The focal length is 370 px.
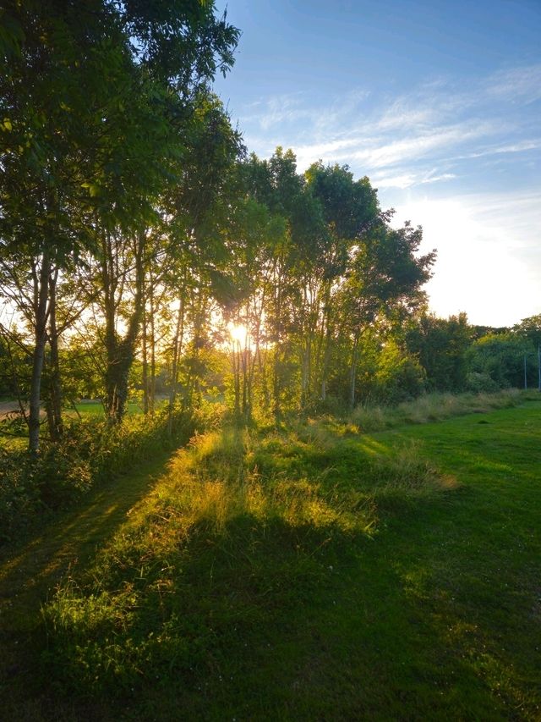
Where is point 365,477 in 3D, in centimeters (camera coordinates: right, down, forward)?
(200, 245, 785)

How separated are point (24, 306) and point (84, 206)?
3743 millimetres

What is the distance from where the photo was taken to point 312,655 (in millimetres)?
3207

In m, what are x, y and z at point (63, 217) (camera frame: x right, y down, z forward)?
(-2.10, -1.46, 3.79)

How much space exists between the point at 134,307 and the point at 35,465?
632 cm

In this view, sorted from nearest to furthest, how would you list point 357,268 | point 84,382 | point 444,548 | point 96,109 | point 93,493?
point 96,109 < point 444,548 < point 93,493 < point 84,382 < point 357,268

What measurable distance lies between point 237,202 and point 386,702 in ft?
38.6

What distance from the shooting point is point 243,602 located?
151 inches

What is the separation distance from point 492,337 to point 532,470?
60.4 meters

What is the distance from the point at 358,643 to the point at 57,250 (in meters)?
4.87

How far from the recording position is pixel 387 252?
22531 millimetres

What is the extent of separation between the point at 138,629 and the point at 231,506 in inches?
88.8

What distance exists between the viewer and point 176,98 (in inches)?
315

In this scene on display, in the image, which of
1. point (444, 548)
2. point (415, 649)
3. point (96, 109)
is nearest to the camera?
point (415, 649)

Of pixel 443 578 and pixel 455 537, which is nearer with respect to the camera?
pixel 443 578

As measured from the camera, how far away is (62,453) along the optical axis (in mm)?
6988

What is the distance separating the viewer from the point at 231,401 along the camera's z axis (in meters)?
20.4

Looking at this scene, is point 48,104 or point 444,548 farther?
point 444,548

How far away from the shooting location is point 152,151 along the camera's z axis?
4.23 meters

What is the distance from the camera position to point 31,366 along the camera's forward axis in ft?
26.4

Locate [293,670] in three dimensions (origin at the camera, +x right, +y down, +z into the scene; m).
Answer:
(0.19, 2.53, 3.06)

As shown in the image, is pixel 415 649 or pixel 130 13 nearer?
pixel 415 649

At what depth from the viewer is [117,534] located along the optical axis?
5.17 m
